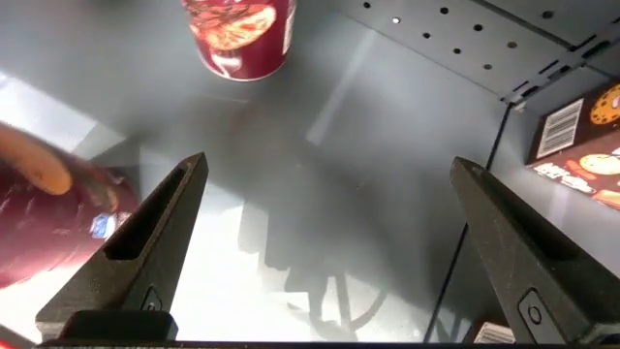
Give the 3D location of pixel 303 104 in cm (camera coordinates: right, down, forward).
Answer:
(-0.4, -5.2, 23.4)

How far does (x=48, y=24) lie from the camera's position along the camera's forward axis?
228 mm

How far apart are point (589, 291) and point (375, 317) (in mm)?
151

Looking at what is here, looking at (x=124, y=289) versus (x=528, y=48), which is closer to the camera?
(x=124, y=289)

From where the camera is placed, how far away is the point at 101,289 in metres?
0.07

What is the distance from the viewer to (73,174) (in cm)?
12.8

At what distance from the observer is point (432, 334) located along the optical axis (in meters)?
0.21

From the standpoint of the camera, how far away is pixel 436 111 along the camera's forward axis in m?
0.24

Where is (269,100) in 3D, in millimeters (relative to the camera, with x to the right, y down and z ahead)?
(-29, -54, 232)

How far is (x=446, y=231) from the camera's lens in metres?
0.22

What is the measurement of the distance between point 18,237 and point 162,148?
12.3cm

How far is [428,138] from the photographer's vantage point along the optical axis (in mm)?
238

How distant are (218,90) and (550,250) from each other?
21.1cm

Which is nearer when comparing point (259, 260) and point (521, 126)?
point (259, 260)

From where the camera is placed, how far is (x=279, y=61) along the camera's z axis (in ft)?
0.75

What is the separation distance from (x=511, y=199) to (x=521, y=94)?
189mm

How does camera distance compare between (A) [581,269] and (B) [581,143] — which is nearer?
(A) [581,269]
